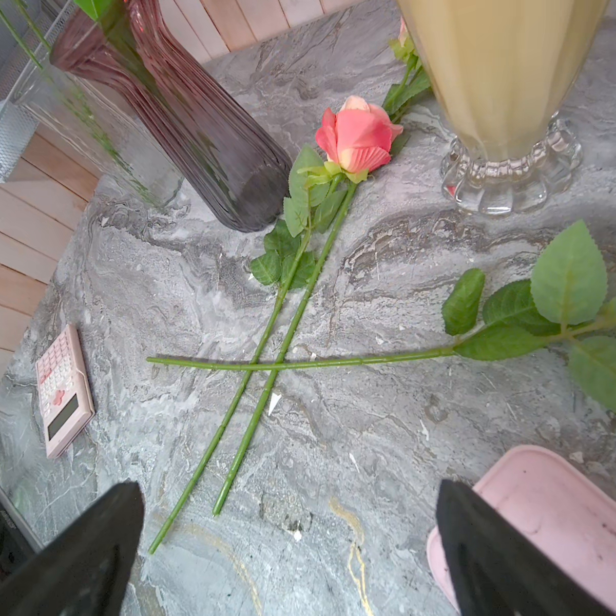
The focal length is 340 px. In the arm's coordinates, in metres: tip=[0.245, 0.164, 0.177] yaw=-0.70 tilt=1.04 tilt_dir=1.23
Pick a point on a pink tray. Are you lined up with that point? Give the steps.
Pink tray: at (594, 540)
Going straight down, the gripper lands at: (426, 498)
Offset right in the image ≈ 0.078 m
Offset up in the image ≈ -0.015 m
Image right, in the arm's axes = (cos(yaw), sin(yaw)) = (cos(-0.70), sin(-0.70)) = (0.765, -0.644)
Image up, in the arm's axes = (-sin(yaw), cos(yaw)) = (0.644, 0.765)
Move = offset right · image right + offset up · image up = 0.078 · (0.765, -0.644) + (-0.015) · (0.644, 0.765) = (0.050, -0.062) m
New position = tip + move = (0.245, 0.164) + (0.050, -0.062) = (0.295, 0.102) m
Length of the move = √(0.050² + (-0.062)²) = 0.080 m
Lined up (within 0.02 m)? 0.080 ≥ 0.02, so no
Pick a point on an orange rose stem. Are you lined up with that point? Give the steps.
Orange rose stem: at (344, 208)
Going straight down, the gripper lands at: (426, 498)
Offset right in the image ≈ -0.036 m
Offset up in the image ≈ 0.234 m
Image right, in the arm's axes = (cos(yaw), sin(yaw)) = (cos(-0.70), sin(-0.70)) = (0.765, -0.644)
Image up, in the arm's axes = (-sin(yaw), cos(yaw)) = (0.644, 0.765)
Move = offset right · image right + offset up · image up = -0.036 · (0.765, -0.644) + 0.234 · (0.644, 0.765) = (0.123, 0.202) m
New position = tip + move = (0.245, 0.164) + (0.123, 0.202) = (0.368, 0.366) m
Length of the move = √(0.123² + 0.202²) = 0.237 m
Lined up (within 0.02 m)? 0.237 ≥ 0.02, so no
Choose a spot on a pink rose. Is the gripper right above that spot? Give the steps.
Pink rose: at (358, 133)
Going straight down, the gripper lands at: (426, 498)
Offset right in the image ≈ 0.000 m
Offset up in the image ≈ 0.255 m
Image right, in the arm's axes = (cos(yaw), sin(yaw)) = (cos(-0.70), sin(-0.70)) = (0.765, -0.644)
Image up, in the arm's axes = (-sin(yaw), cos(yaw)) = (0.644, 0.765)
Move = offset right · image right + offset up · image up = 0.000 · (0.765, -0.644) + 0.255 · (0.644, 0.765) = (0.164, 0.195) m
New position = tip + move = (0.245, 0.164) + (0.164, 0.195) = (0.409, 0.359) m
Length of the move = √(0.164² + 0.195²) = 0.255 m
Lined up (within 0.02 m)? 0.255 ≥ 0.02, so no
